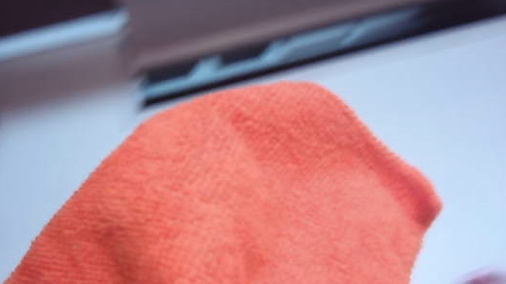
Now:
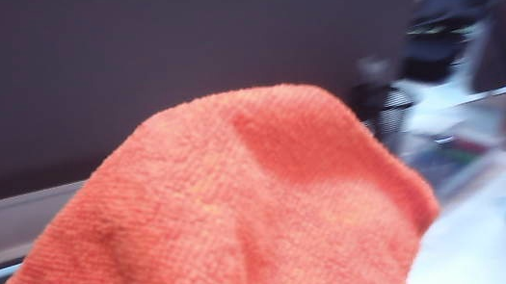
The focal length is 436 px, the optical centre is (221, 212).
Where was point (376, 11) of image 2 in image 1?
out of view
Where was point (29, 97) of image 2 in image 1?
out of view
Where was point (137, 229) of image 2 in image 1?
moved
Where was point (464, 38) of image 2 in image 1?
out of view
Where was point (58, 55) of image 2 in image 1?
out of view
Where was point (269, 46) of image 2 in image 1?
out of view
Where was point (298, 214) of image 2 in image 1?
moved
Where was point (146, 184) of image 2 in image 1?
moved
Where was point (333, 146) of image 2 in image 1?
moved
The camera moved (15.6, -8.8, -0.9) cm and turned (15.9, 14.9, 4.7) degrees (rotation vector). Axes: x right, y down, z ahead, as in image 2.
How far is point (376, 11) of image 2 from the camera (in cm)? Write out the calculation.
Same point in image 1: out of view, so can't triangulate
Estimated depth: about 60.5 cm
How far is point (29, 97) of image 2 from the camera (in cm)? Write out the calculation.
Same point in image 1: out of view, so can't triangulate
Estimated depth: about 44.3 cm
